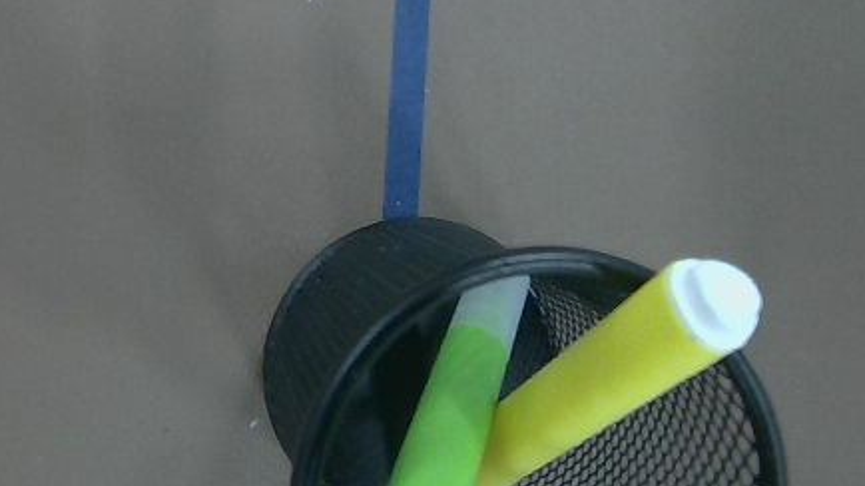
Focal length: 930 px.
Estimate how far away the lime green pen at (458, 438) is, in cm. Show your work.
Real span ≈ 1.5 cm
Edges: (413, 420), (485, 449)
Span in pixels = √((485 - 413)² + (449 - 420)²) = 78 px
Depth = focal length · real span / span in pixels = 930 · 1.5 / 78 = 17.9 cm
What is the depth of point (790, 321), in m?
0.270
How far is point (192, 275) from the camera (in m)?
0.248
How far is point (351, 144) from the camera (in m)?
0.254
